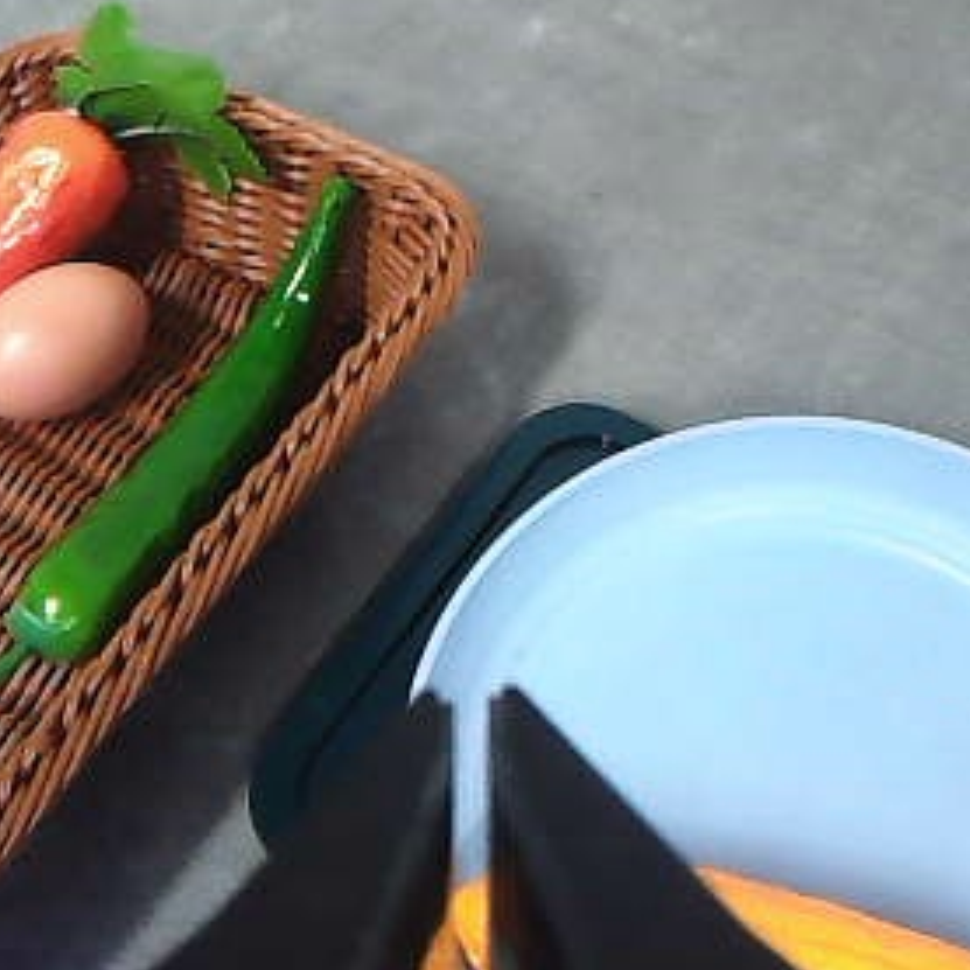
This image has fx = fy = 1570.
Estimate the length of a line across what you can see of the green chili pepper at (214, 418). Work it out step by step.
Actual size: about 14.8 cm
Edge pixels: (33, 656), (339, 255)
Size in the image = sqrt((339 - 33)^2 + (656 - 255)^2) = 504 px
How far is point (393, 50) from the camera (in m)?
0.605
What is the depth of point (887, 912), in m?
0.383
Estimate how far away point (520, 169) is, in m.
0.559
